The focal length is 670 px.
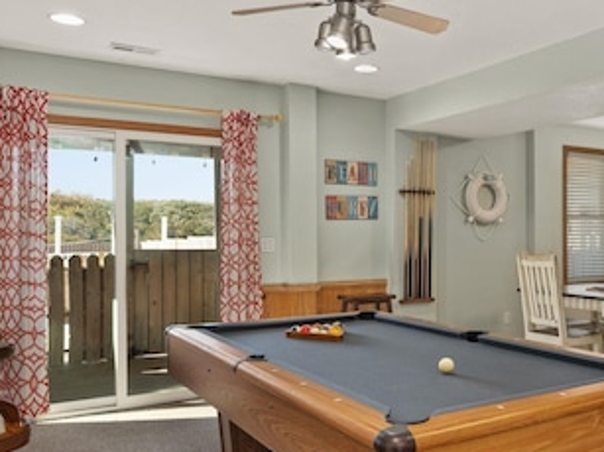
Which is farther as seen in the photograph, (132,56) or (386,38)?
(132,56)

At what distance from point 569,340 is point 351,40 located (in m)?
3.25

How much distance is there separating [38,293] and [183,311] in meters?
1.18

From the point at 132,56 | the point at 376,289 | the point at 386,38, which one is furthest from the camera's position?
the point at 376,289

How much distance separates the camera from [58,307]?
17.1 ft

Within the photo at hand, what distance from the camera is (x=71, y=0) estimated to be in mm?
3565

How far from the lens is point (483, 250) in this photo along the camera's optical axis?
6.11 metres

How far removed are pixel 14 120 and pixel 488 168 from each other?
12.6 ft

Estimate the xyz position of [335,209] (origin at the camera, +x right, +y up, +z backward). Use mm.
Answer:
(286, 133, -5398)

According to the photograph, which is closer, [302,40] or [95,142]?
[302,40]

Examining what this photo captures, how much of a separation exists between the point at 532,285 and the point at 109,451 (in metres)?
3.17

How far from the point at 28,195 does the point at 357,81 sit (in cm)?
231

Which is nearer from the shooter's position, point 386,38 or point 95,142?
point 386,38

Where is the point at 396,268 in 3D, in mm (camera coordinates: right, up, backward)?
(796, -353, -5503)

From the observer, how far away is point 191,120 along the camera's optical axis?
510cm

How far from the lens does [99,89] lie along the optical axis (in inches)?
190

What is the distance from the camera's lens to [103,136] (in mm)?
4905

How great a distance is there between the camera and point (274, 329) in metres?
3.49

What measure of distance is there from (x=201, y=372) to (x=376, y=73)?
270 centimetres

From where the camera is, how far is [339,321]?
12.1ft

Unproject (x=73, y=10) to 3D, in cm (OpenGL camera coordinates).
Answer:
(-113, 110, -372)

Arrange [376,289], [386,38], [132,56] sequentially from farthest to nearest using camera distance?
[376,289]
[132,56]
[386,38]

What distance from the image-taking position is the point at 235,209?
16.5 ft
